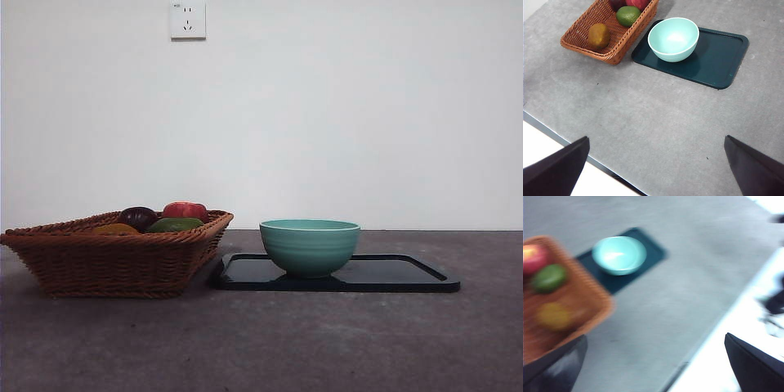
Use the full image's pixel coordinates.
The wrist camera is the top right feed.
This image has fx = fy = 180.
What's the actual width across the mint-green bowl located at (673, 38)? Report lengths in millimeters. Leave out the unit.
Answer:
118
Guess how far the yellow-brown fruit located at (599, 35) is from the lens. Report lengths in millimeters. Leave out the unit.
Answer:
492
